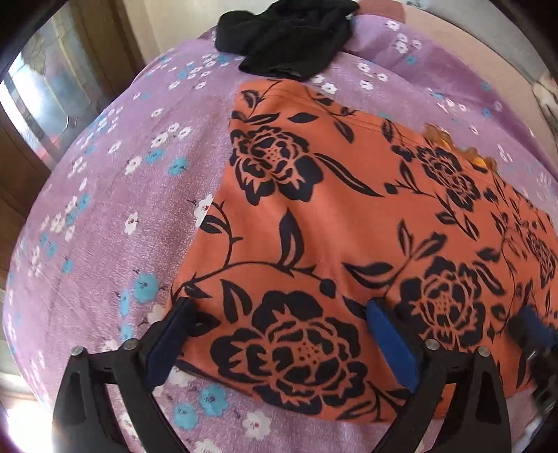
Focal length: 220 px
Operator: Guess how far the orange floral garment at column 349, row 226 is from the lens. (Unit: metres)
Robot: 0.111 m.
Operator: Camera distance of the purple bedspread at column 115, row 209? (Unit: metres)
Robot: 0.165 m.
Operator: how far is it point column 389, row 298 to point column 241, row 314
(Unit: metres)
Robot: 0.078 m.
Operator: Give the depth of point column 274, row 419 relative to the camera. (Unit: metres)
Robot: 0.093 m.
Operator: From where the camera sits, does point column 411, row 215 lie nearer than point column 296, row 394? Answer yes or no.
Robot: No.
Operator: How far off is point column 241, row 314 from whoever took this picture? (Unit: metres)
Robot: 0.101 m.
Operator: Point column 163, row 198 — depth? (Unit: metres)
Robot: 0.162 m.
